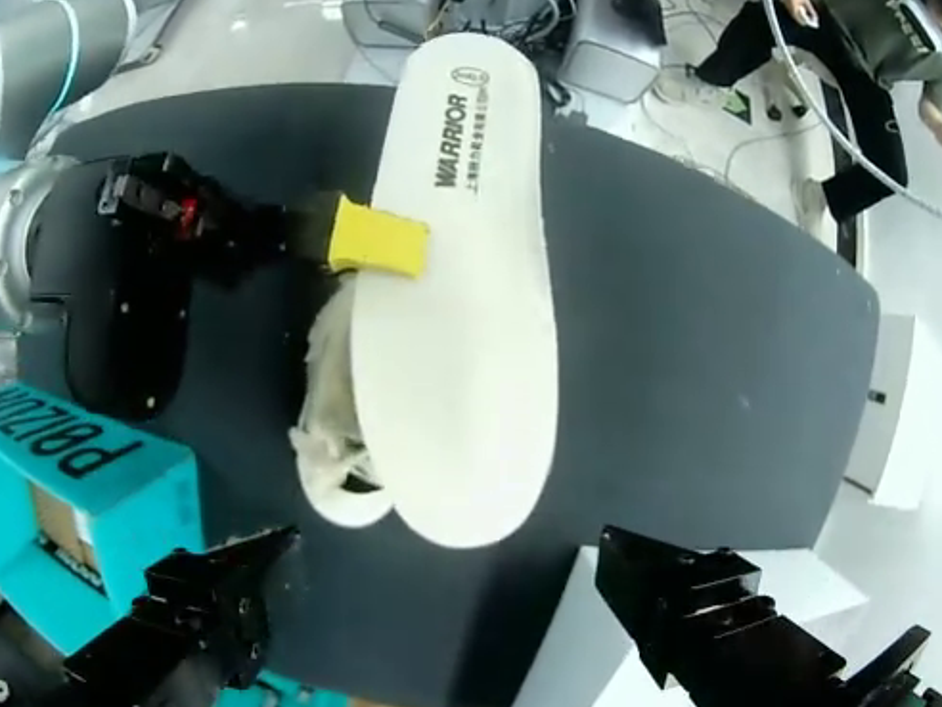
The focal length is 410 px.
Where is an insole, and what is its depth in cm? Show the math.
Location: (468, 290)
Opposite edges: (352, 298), (551, 285)
Size in pixels = √((551 - 352)² + (298 - 285)²) = 199 px
Actual size ≈ 7.9 cm
Depth = focal length · actual size / size in pixels = 410 · 7.9 / 199 = 16.3 cm
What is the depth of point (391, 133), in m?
0.146
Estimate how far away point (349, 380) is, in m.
0.208
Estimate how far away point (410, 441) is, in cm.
15.9
